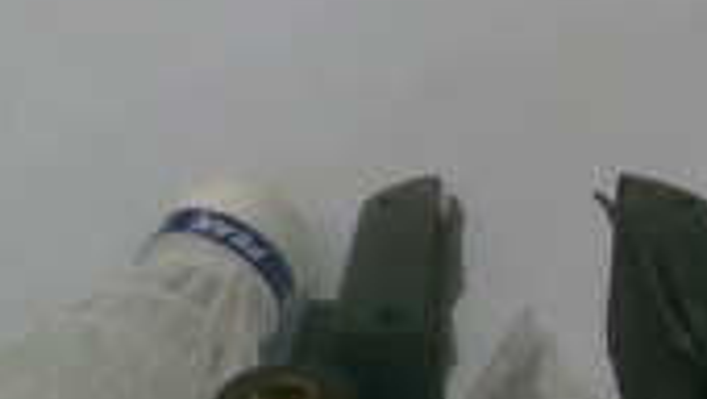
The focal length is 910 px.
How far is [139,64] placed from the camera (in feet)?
0.689

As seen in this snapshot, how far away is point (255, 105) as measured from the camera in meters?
0.197

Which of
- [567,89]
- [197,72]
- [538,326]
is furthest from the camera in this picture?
[197,72]

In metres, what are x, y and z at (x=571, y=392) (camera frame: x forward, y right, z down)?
(0.145, 0.036, 0.032)

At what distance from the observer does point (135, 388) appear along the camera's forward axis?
10.4 cm

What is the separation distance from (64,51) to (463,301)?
0.115 meters

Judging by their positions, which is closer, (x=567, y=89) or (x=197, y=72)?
(x=567, y=89)

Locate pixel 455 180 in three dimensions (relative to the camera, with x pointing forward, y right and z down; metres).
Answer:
(0.176, 0.020, -0.004)

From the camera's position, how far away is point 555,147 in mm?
177

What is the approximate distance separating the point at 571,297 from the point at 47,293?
98 millimetres

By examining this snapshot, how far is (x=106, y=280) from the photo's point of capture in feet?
0.580

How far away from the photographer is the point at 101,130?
0.656 feet

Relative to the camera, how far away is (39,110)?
0.207 meters

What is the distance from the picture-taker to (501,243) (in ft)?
0.544

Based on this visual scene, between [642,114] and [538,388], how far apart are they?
0.065 metres

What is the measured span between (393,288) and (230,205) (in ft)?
0.233

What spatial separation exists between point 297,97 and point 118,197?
0.138ft

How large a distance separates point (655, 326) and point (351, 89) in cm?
11.9

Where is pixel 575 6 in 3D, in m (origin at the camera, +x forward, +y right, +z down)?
(0.199, 0.050, -0.043)

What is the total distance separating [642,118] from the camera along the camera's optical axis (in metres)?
0.177

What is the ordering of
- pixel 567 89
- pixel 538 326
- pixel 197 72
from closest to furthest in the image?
pixel 538 326 < pixel 567 89 < pixel 197 72
